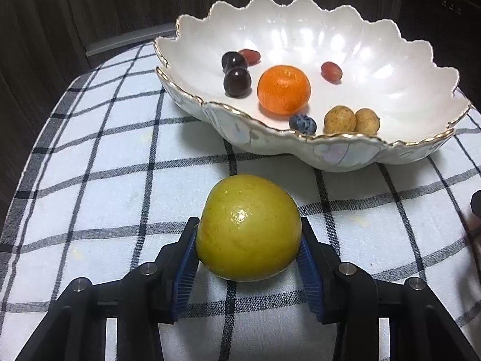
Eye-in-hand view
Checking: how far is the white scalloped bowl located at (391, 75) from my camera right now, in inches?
9.2 in
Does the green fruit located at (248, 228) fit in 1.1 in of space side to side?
No
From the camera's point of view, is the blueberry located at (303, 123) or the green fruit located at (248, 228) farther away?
The blueberry
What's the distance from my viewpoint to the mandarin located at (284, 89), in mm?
181 mm
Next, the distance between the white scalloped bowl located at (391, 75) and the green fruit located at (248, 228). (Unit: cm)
25.6 cm
